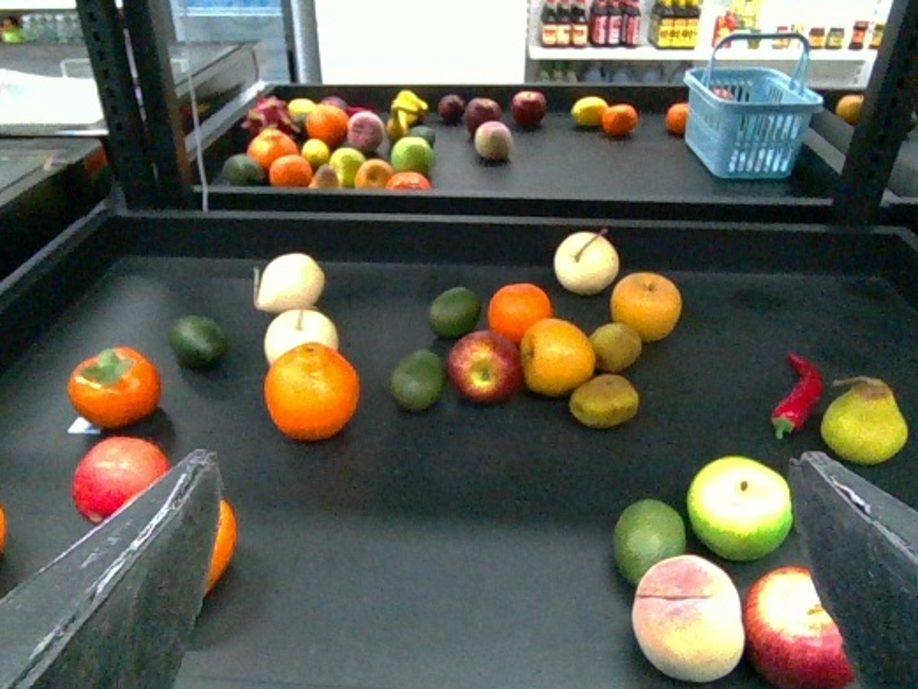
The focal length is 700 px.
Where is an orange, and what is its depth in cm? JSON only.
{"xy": [555, 356], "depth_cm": 75.6}
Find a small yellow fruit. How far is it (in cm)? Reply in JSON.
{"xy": [587, 111], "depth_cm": 166.9}
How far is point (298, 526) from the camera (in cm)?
62.7
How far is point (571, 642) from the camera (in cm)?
52.9
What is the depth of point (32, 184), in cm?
94.3
